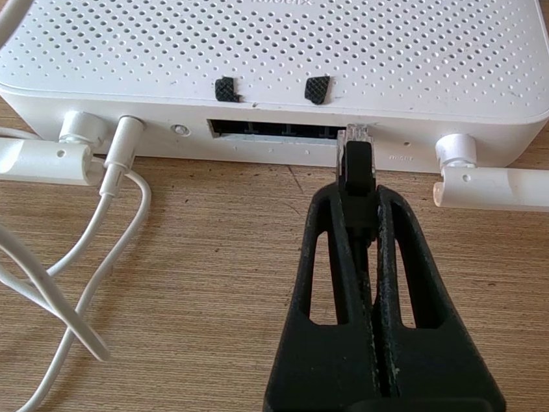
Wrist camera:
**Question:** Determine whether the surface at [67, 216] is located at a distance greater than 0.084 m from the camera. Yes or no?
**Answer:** Yes.

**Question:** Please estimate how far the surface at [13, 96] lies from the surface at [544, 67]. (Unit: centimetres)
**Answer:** Best guess: 17.8 cm.

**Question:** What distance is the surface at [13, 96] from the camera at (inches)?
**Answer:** Estimated at 5.9 in.

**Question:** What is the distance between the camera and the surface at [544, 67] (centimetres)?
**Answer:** About 13.5 cm from the camera.

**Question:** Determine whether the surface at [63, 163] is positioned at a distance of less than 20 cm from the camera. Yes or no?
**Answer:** Yes.

